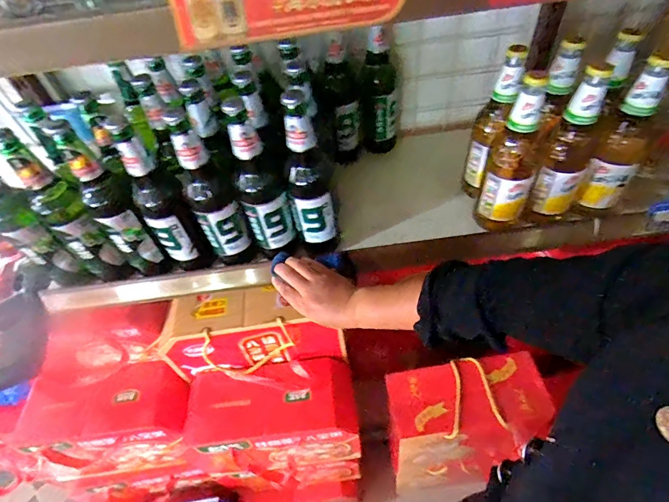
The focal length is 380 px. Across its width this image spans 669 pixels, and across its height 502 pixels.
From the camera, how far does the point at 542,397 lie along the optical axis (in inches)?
27.60

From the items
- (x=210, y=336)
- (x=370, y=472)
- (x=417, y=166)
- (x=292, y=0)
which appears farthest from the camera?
(x=370, y=472)

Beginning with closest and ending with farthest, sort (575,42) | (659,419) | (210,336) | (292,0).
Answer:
(659,419) < (292,0) < (575,42) < (210,336)

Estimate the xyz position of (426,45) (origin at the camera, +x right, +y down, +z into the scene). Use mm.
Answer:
(163, -363, 673)

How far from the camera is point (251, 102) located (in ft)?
1.666

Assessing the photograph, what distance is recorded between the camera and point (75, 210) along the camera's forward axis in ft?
1.654

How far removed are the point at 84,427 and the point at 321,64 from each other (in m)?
0.858

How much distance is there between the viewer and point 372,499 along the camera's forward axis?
115.8 cm

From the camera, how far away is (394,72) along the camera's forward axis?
2.271 ft

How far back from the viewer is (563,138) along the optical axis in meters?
0.498

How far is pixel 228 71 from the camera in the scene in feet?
1.799

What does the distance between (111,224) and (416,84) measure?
0.589 meters

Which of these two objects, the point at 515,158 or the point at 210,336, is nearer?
the point at 515,158

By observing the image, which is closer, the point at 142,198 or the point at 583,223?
the point at 142,198

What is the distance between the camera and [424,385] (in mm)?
740

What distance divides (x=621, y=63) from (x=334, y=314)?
0.521 metres

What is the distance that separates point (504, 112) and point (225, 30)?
0.386 metres

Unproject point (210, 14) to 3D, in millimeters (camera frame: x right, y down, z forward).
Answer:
(-107, -204, 329)

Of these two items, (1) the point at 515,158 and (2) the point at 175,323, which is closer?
(1) the point at 515,158

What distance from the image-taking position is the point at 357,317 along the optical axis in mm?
540

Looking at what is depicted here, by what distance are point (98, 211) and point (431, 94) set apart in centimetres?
62.5

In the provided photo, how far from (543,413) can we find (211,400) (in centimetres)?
62.9

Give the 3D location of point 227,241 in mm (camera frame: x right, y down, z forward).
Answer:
(-160, -14, 570)
